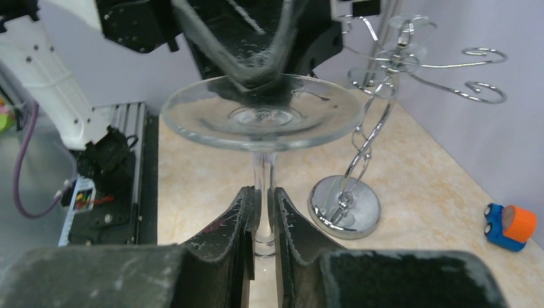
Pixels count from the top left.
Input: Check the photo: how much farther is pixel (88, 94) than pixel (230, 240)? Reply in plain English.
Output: Pixel (88, 94) sits deeper in the scene than pixel (230, 240), by 66.1 centimetres.
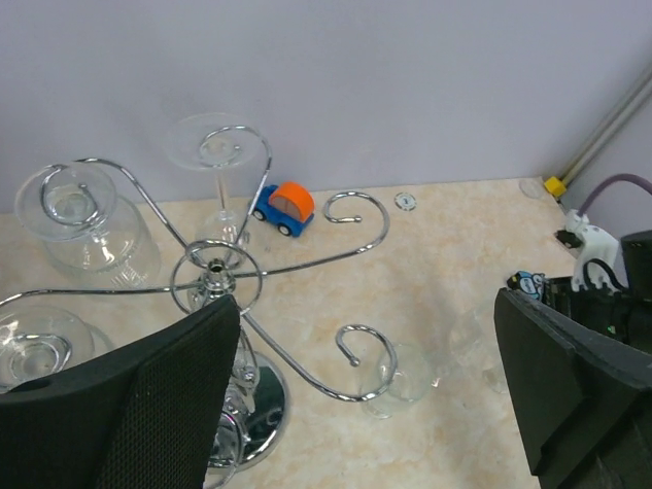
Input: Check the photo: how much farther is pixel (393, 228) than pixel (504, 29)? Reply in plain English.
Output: Pixel (393, 228) sits deeper in the scene than pixel (504, 29), by 17.9 centimetres.
